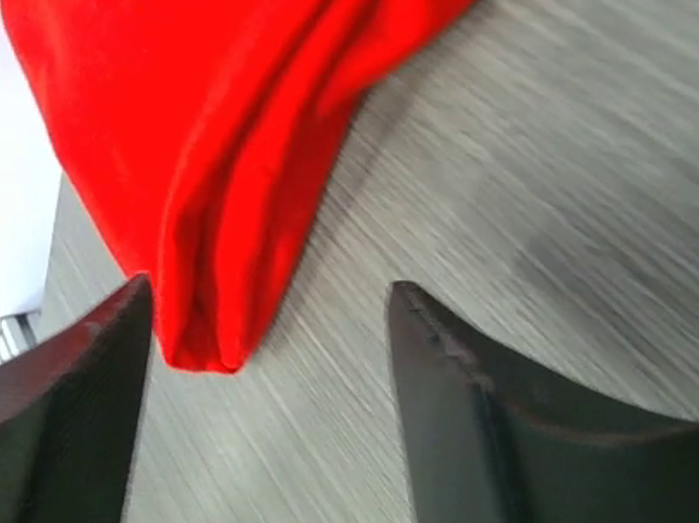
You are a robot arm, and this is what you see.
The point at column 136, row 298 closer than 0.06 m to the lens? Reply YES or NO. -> NO.
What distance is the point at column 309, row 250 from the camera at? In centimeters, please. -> I'd estimate 21.8 cm.
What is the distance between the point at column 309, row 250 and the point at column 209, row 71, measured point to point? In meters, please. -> I'd say 0.065 m.
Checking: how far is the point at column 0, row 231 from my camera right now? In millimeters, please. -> 436 mm, roughly.
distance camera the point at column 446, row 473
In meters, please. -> It's about 0.105 m away.
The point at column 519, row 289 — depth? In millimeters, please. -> The camera is 162 mm from the point at column 519, row 289.
